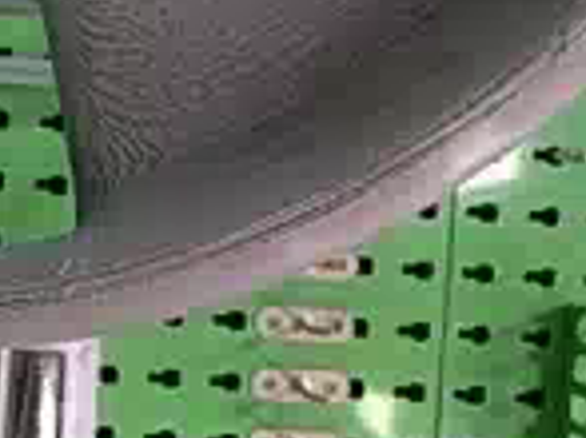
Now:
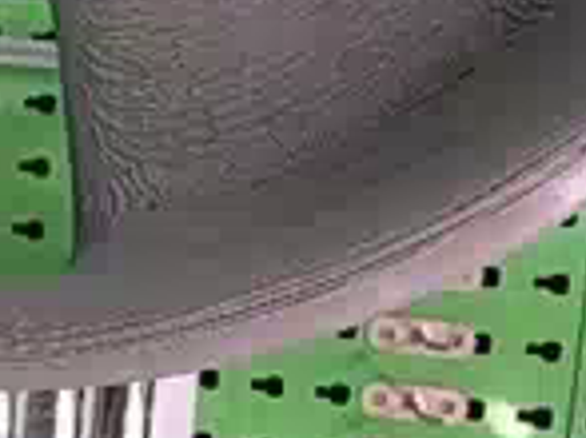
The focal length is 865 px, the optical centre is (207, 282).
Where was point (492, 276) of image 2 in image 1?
[366, 266]
